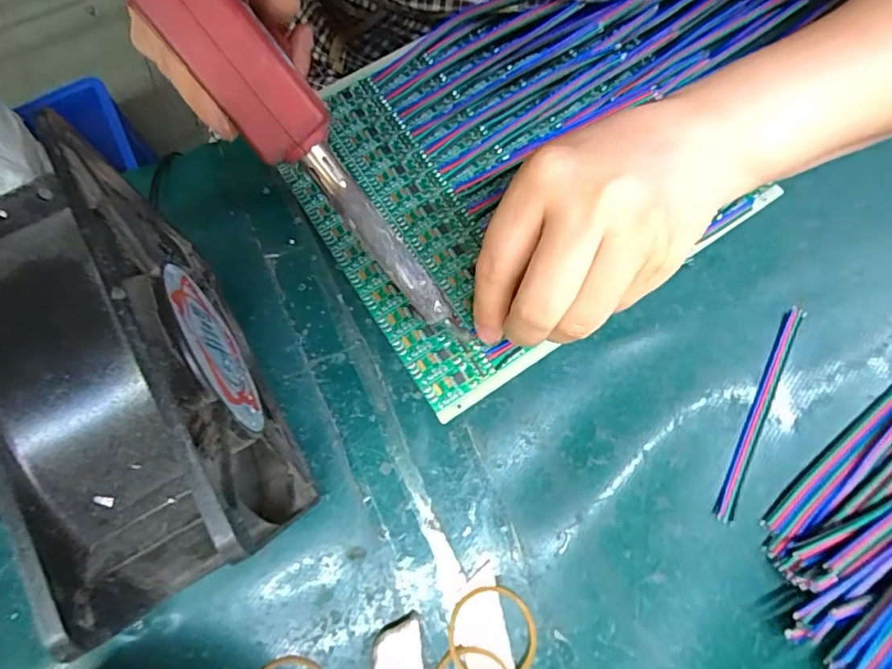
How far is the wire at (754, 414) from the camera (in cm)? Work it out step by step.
Opposite edges: (794, 307), (720, 521)
Physical size ≈ 9.6 cm
Size in pixels = √((794 − 720)² + (521 − 307)²) = 226 px
Focal length ≈ 540 px
Distance from the camera = focal length × physical size / size in pixels = 540 × 9.6 / 226 = 22.9 cm
